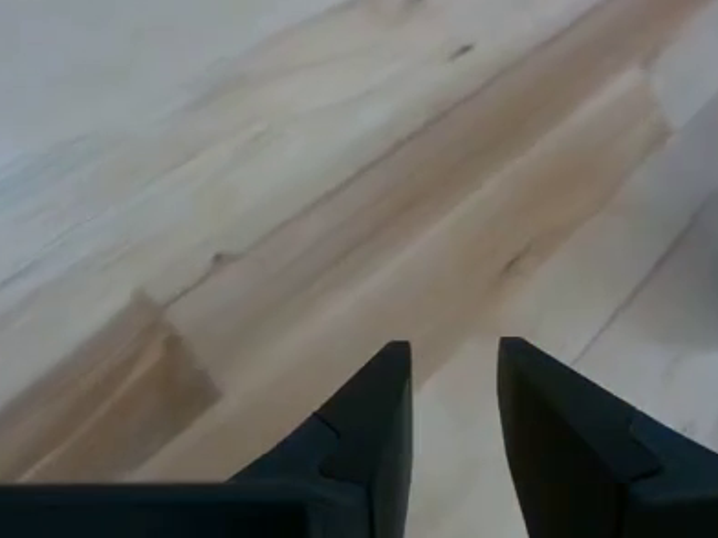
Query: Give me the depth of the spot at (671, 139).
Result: Looks like 30.8 cm.
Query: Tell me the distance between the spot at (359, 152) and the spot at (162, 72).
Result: They're about 7.0 cm apart.
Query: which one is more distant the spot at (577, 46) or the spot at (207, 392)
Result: The spot at (577, 46), I'd say.
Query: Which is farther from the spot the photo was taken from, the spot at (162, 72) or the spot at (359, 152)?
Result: I'd go with the spot at (359, 152).
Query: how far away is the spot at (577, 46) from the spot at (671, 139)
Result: It comes to 7.9 cm.
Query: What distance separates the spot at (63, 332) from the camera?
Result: Around 16.6 cm.
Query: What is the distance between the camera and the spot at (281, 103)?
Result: Its depth is about 20.3 cm.
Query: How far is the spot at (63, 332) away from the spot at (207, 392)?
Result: That's roughly 4.3 cm.
